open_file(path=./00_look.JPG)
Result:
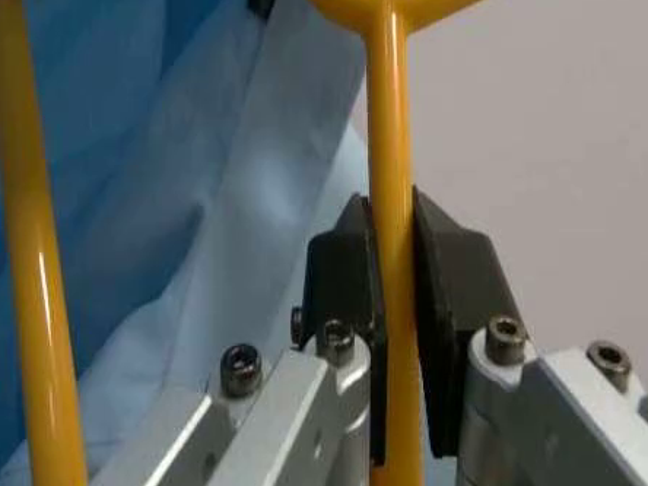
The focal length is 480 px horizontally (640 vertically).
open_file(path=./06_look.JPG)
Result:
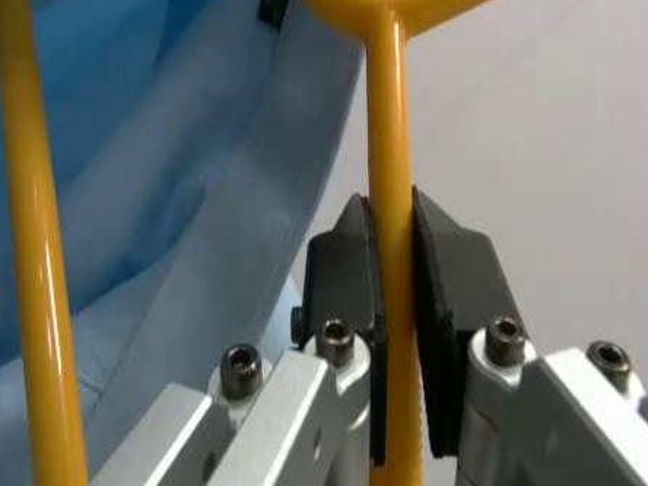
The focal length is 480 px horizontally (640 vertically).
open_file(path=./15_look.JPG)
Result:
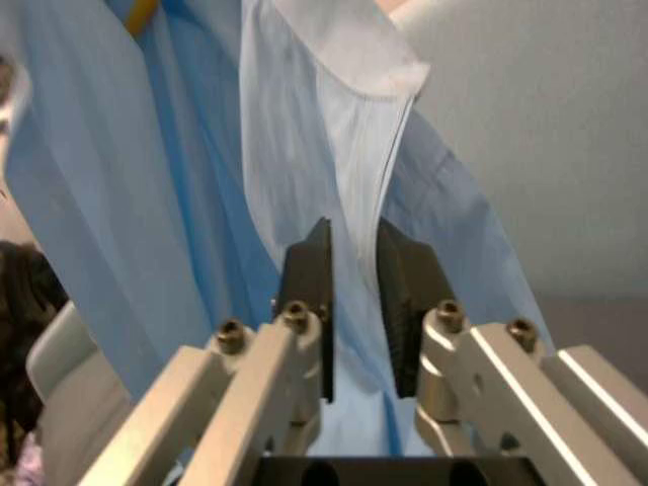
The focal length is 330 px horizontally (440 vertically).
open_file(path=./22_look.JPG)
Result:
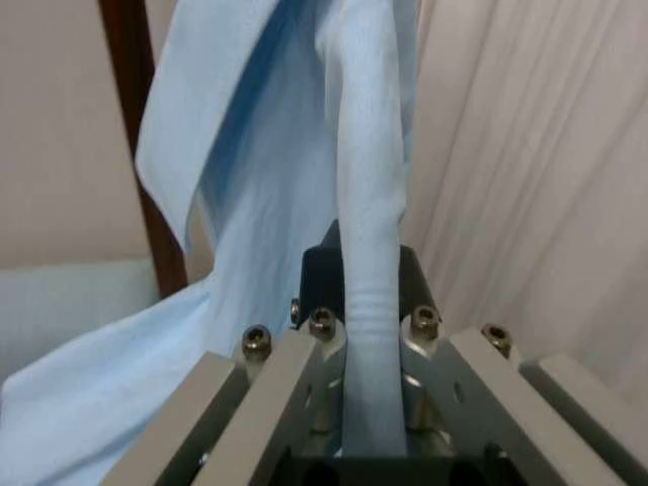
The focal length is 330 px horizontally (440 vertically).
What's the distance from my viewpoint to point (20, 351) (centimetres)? approximately 44.9cm
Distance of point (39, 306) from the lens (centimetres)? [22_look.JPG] approximately 47.1cm
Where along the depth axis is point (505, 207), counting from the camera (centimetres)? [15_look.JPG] approximately 48.1cm
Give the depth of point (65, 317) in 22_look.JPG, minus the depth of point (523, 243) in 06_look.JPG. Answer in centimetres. -12.7cm
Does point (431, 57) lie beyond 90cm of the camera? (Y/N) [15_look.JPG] N
